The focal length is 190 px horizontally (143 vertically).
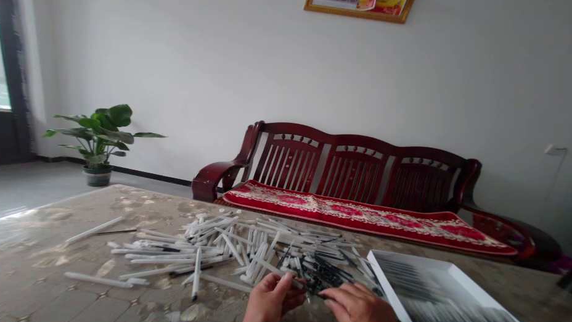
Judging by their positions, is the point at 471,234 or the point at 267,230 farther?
the point at 471,234

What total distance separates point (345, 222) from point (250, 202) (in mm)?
507

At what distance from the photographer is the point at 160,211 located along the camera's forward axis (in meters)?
0.622

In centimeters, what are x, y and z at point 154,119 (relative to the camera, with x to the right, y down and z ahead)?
(-108.7, -45.7, 165.7)

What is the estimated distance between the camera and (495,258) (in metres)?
0.905

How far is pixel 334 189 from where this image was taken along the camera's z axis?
1.473m

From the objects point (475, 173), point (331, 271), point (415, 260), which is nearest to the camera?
point (331, 271)

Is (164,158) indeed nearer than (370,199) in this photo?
No

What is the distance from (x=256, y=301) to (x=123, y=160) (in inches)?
73.13

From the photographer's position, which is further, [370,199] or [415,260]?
[370,199]

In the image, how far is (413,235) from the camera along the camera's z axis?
96.4cm

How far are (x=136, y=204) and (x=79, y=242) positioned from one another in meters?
0.202

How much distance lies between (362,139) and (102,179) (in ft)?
6.946

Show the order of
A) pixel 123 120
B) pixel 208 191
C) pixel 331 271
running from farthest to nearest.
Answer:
pixel 123 120, pixel 208 191, pixel 331 271

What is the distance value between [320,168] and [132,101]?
5.613 feet

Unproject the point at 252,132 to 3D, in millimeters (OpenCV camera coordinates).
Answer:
(-251, -284, 1481)

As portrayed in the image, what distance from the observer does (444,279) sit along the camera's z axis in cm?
48.4

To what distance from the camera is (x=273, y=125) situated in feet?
4.970

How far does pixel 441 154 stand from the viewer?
1449 mm

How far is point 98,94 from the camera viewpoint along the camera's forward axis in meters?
1.706

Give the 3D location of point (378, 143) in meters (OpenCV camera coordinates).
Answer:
(0.726, -0.181, 1.494)

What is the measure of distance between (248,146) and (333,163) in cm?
67.5

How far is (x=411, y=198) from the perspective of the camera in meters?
1.452
